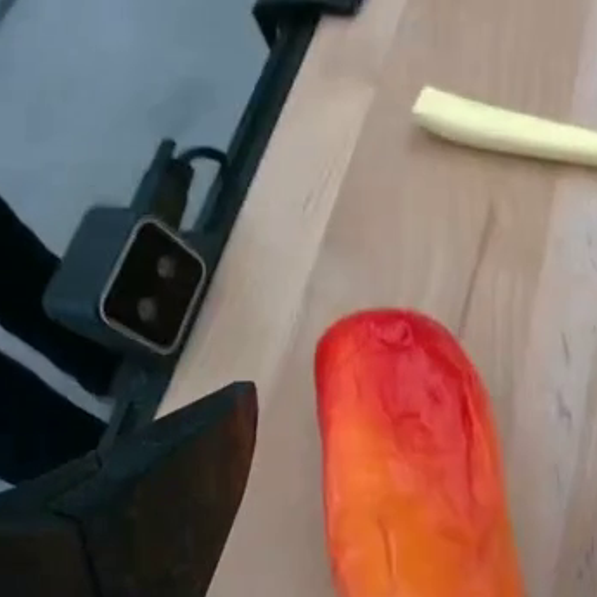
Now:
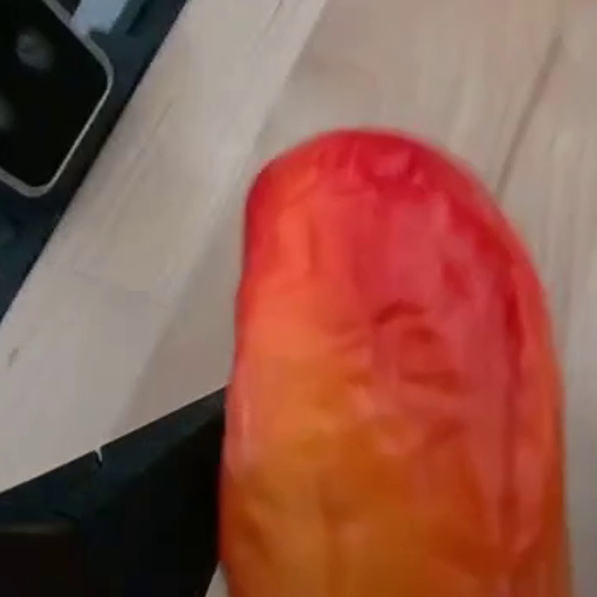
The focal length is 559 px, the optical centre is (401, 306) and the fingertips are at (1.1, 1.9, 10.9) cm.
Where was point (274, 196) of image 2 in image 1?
[331, 360]
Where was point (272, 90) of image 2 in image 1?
[309, 262]
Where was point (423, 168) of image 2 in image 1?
[411, 334]
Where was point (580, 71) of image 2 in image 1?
[507, 232]
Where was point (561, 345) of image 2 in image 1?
[510, 416]
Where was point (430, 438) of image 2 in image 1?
[429, 481]
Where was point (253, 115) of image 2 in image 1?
[299, 278]
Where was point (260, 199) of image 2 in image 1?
[323, 362]
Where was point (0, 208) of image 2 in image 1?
[137, 362]
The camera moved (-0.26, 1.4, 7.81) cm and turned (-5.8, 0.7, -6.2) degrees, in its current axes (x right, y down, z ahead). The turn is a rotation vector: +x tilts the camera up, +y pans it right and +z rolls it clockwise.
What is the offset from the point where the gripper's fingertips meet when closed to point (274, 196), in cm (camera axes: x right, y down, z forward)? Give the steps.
In image 1: (331, 360)
Lens distortion: small
Without the rotation = (331, 360) rotated by (5.8, -0.7, 6.2) degrees = (322, 295)
Shift in y = 295 − 196 = 99 px
Pixels from centre = 295 − 306 = -11 px
Depth = (focal length × move down − pixels from centre × move ahead) ÷ shift = (559 × 1.4 − (-11) × 7.81) ÷ 99 = (782.6 − (-85.91)) ÷ 99 = 868.51 ÷ 99 = 8.8 cm
Right of the camera = (x − centre x) × depth ÷ focal length = (274 − 401) × 8.8 ÷ 559 = -2.0 cm
Down from the camera = (y − centre y) × depth ÷ focal length = (196 − 306) × 8.8 ÷ 559 = -1.7 cm
Offset = (right, down, depth) − fingertips = (-2.0, -1.7, 8.8) − (1.1, 1.9, 10.9) = (-3.1, -3.6, -2.1) cm
Is that point where the fingertips would close? no
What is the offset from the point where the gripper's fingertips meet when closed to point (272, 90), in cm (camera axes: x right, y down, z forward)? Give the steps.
In image 1: (309, 262)
Lens distortion: small
Without the rotation = (309, 262) rotated by (5.8, -0.7, 6.2) degrees = (309, 194)
Shift in y = 194 − 90 = 104 px
Pixels from centre = 194 − 306 = -112 px
Depth = (focal length × move down − pixels from centre × move ahead) ÷ shift = (559 × 1.4 − (-112) × 7.81) ÷ 104 = (782.6 − (-874.72)) ÷ 104 = 1657.32 ÷ 104 = 15.9 cm
Right of the camera = (x − centre x) × depth ÷ focal length = (272 − 401) × 15.9 ÷ 559 = -3.7 cm
Down from the camera = (y − centre y) × depth ÷ focal length = (90 − 306) × 15.9 ÷ 559 = -6.1 cm
Offset = (right, down, depth) − fingertips = (-3.7, -6.1, 15.9) − (1.1, 1.9, 10.9) = (-4.8, -8.0, 5.0) cm
Is that point where the fingertips would close? no
